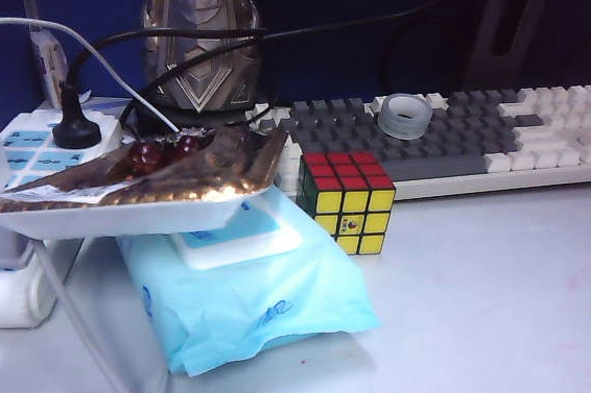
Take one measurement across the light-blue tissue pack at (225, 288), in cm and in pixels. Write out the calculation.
Actual span ~ 11.5 cm
Opposite edges: (147, 314), (342, 251)
Span in the image = sqrt((342 - 147)**2 + (314 - 251)**2) = 205 px
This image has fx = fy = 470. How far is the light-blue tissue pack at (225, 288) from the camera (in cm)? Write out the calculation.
Depth = focal length * actual span / span in the image = 470 * 11.5 / 205 = 26.4 cm
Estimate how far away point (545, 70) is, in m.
0.593
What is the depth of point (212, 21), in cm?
42.4
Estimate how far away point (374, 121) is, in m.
0.451
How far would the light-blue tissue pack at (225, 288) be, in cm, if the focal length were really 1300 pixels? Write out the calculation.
Depth = focal length * actual span / span in the image = 1300 * 11.5 / 205 = 72.9 cm
